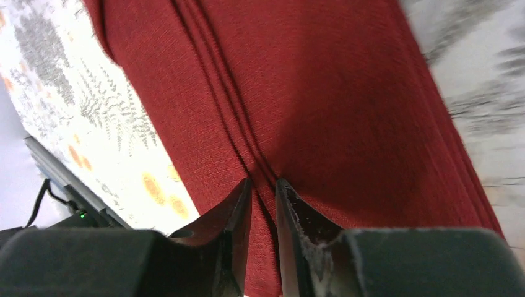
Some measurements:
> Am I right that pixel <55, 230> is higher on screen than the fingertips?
no
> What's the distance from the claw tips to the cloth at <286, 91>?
5.6 centimetres
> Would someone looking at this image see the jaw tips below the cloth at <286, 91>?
yes
